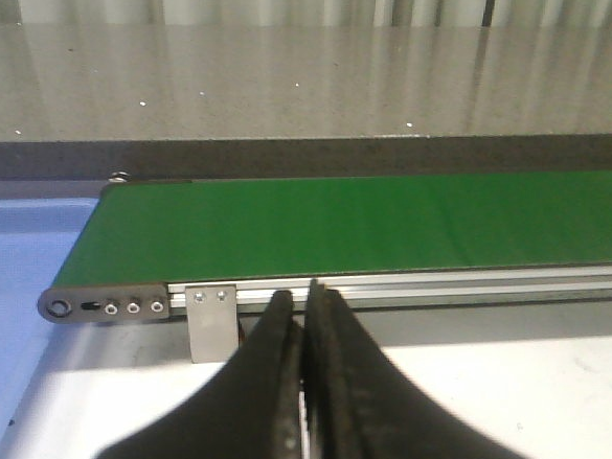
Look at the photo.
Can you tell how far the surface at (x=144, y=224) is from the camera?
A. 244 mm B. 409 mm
B
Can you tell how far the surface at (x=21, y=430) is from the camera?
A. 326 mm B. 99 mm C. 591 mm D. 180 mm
A
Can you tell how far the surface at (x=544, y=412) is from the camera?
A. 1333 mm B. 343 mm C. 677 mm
B
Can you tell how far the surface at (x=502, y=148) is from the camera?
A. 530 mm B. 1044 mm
A
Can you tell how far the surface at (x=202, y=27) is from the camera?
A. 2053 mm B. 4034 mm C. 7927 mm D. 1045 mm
D
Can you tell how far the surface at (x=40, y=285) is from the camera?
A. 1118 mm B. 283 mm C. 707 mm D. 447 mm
D
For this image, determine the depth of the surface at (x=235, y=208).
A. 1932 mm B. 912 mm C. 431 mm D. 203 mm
C
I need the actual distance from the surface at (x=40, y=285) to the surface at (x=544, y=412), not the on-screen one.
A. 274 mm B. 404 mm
B
